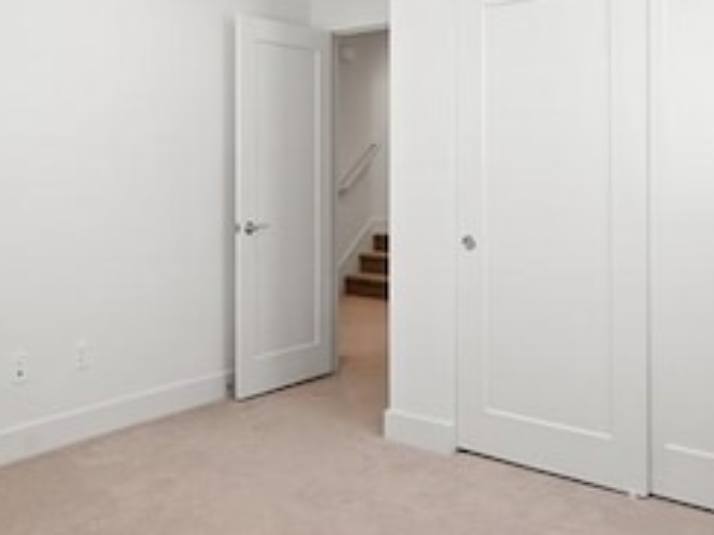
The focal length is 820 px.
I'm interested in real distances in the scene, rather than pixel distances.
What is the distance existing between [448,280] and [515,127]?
2.44 feet

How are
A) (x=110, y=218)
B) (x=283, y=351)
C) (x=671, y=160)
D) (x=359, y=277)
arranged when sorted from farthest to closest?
(x=359, y=277) > (x=283, y=351) > (x=110, y=218) > (x=671, y=160)

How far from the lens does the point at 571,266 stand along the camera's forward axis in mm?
3537

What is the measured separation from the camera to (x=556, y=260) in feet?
11.7

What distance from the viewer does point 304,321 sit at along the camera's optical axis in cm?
503

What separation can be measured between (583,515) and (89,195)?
251cm

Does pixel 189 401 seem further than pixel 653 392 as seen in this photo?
Yes

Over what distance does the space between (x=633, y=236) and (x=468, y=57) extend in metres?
1.04

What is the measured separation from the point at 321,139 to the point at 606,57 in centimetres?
205

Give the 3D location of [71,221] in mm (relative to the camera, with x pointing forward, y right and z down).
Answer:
(3766, -1353, -220)

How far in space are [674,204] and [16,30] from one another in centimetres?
282

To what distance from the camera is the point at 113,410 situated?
4009 mm

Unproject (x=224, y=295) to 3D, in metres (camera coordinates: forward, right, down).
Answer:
(4.67, -0.77, 0.15)

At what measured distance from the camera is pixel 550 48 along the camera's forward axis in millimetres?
3481

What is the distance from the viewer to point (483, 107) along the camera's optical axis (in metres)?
3.65

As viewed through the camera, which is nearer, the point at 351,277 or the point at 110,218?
the point at 110,218

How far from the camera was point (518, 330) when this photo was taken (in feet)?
12.1

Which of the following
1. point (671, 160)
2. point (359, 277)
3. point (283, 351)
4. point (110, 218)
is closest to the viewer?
point (671, 160)

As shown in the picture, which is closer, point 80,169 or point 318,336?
point 80,169

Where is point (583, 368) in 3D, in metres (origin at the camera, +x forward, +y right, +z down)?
(3.55, 0.90, 0.39)

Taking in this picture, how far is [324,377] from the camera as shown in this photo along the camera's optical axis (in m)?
5.19

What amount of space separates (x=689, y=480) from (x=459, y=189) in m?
1.44

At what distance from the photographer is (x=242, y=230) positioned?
177 inches
